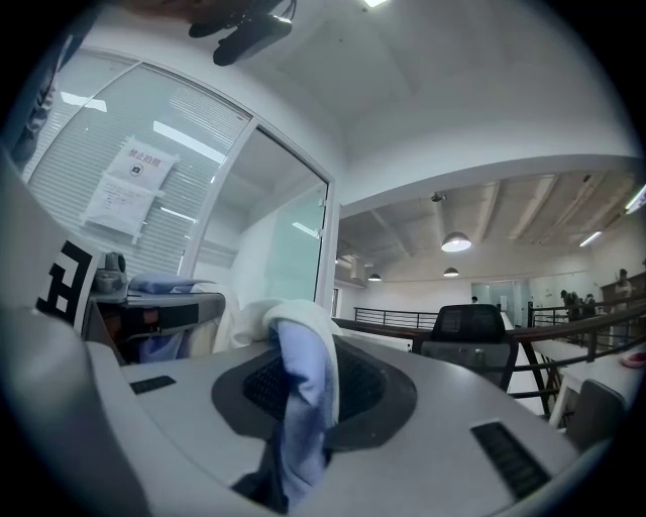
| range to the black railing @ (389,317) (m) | 6.41 |
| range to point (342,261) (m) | 4.76 |
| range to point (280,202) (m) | 1.11 |
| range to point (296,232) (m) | 1.22 |
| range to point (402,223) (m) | 4.28 |
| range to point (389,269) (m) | 6.79 |
